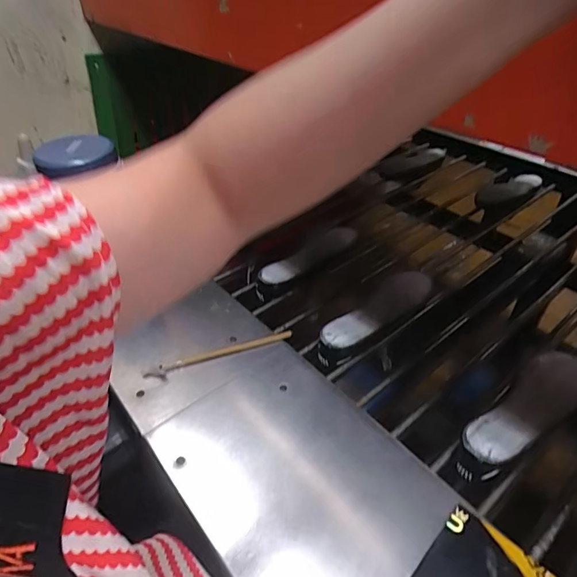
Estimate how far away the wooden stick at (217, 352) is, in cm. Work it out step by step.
Endpoints: (159, 369), (291, 333)
Actual span ≈ 20.6 cm
Span in pixels = sqrt((291 - 159)^2 + (369 - 333)^2) = 137 px
Focal length ≈ 430 px
Depth = focal length * actual span / span in pixels = 430 * 20.6 / 137 = 64.7 cm
